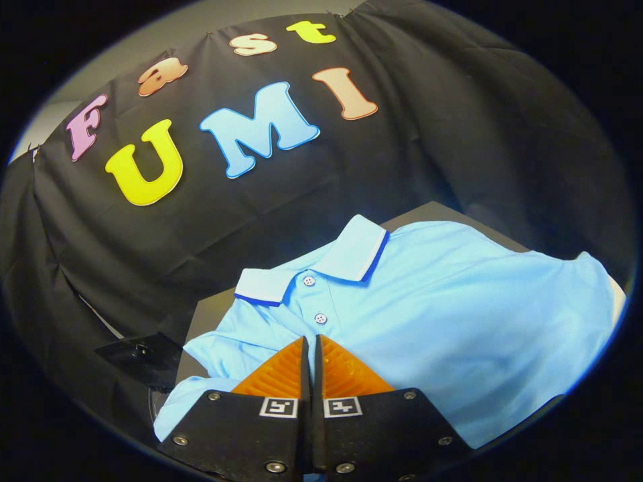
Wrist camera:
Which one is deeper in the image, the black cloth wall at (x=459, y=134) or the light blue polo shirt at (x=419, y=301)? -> The black cloth wall
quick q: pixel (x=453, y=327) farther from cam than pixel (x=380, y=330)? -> Nope
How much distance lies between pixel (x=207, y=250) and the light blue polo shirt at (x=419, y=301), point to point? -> About 0.772 m
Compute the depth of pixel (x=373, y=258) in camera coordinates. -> About 0.196 m
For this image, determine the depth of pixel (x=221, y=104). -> About 0.584 m
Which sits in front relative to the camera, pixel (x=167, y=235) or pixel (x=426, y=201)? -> Pixel (x=167, y=235)
